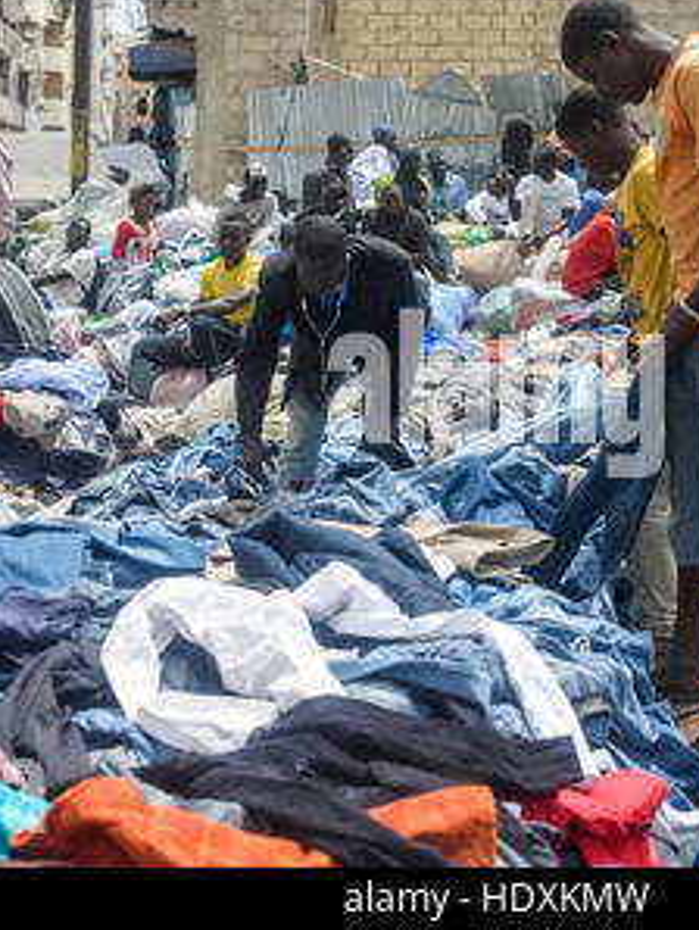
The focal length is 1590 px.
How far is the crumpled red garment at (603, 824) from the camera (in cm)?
320.9
